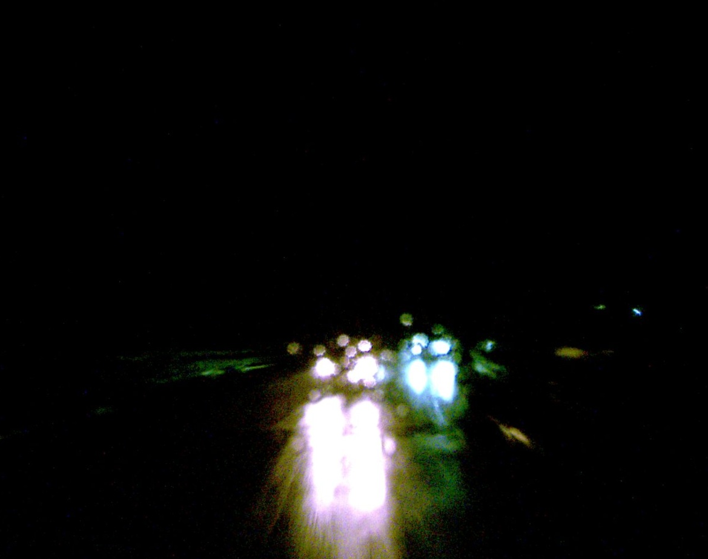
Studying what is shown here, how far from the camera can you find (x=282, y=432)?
30.9 ft

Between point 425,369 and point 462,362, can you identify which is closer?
point 425,369

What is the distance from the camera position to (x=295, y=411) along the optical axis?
1213 centimetres

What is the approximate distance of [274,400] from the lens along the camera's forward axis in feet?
46.5

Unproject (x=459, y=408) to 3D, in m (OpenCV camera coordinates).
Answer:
(2.29, 2.79, 11.91)

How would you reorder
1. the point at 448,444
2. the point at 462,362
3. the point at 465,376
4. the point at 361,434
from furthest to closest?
the point at 462,362, the point at 465,376, the point at 361,434, the point at 448,444

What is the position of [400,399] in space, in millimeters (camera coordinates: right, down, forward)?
(1174, 3006, 13742)

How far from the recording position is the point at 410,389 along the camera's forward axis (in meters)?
15.8

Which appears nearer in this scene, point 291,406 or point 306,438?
point 306,438

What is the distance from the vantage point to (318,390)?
15.3 meters

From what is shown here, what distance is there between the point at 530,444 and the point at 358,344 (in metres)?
8.95

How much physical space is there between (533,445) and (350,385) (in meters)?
9.79

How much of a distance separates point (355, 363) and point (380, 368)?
2.52 feet

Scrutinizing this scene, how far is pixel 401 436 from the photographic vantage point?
9.20 m

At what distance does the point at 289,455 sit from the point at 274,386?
1096cm

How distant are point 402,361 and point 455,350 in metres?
8.77

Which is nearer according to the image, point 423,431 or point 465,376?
point 423,431

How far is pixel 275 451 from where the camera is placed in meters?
7.91

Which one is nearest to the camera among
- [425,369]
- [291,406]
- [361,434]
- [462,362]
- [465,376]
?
[361,434]

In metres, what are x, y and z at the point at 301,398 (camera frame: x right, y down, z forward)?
(-1.33, 3.06, 13.97)

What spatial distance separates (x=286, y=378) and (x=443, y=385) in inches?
276

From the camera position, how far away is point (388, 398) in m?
14.1

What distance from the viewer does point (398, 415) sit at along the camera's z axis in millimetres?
11256
